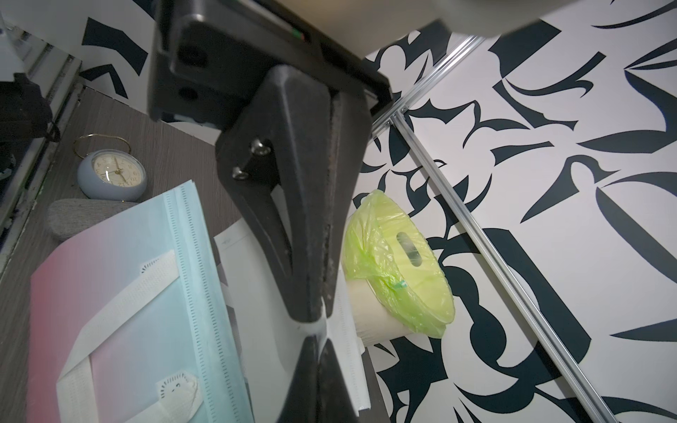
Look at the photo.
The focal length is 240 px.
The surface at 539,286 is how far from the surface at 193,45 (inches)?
26.8 inches
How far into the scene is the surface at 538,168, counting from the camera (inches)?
21.3 inches
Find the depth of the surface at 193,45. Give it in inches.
2.5 inches
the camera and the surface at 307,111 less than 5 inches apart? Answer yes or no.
yes
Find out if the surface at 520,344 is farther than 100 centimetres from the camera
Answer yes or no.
no
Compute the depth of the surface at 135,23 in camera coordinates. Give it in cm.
47.8 centimetres
